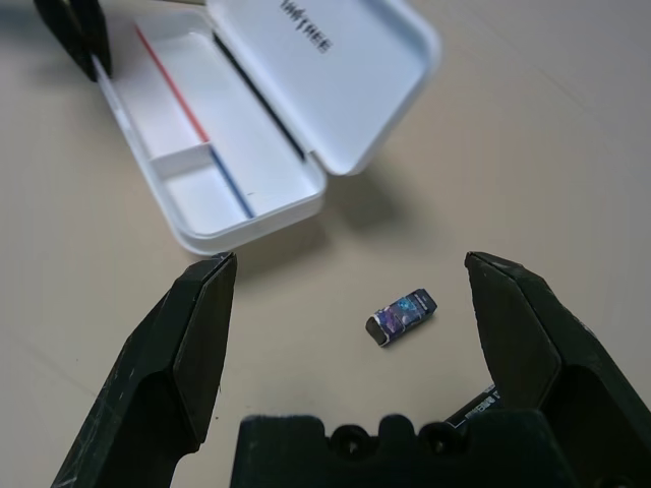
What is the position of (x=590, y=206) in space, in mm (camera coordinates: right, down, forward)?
(230, -31, 338)

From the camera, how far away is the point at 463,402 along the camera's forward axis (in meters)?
0.227

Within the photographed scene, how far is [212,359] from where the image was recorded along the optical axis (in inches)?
3.76

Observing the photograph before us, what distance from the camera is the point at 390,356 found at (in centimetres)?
23.4

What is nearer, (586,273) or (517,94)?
(586,273)

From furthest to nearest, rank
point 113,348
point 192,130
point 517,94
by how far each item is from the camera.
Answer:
point 517,94 > point 192,130 > point 113,348

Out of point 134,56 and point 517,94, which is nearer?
point 134,56

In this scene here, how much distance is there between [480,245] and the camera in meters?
0.292

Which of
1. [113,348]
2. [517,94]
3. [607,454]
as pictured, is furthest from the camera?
[517,94]

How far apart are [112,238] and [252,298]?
0.092 meters

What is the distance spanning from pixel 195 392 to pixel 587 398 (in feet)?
0.248

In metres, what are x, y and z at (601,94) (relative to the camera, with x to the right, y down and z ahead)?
(0.318, -0.168, 0.448)

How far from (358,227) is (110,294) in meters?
0.161

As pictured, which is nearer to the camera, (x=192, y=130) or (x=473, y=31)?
(x=192, y=130)

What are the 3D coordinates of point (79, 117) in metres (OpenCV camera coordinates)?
(-0.174, -0.091, 0.287)

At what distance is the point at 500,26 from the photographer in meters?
0.492

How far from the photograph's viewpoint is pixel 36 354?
0.201 metres

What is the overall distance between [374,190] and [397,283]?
78 mm

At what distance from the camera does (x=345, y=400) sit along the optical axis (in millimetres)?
216

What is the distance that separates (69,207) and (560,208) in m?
0.365

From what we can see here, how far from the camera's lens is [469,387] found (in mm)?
232

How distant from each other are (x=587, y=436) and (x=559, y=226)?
0.291 meters

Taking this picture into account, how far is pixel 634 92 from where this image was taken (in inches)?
18.24
